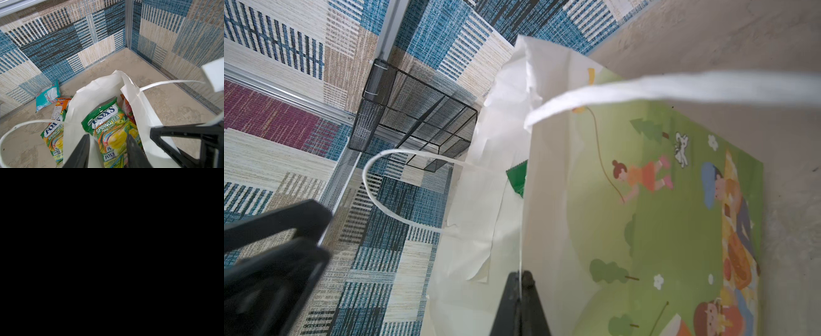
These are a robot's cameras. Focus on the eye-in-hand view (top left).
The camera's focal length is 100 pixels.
Prompt: Tell me if the tool tip is pointed at the green-yellow packet located at 105,120 with no more than 0.05 m of miss. Write 1 for yes and 0 for no.
Response: 0

Prompt: I want to know how far the green-yellow packet located at 105,120 is from the camera.
Response: 0.271 m

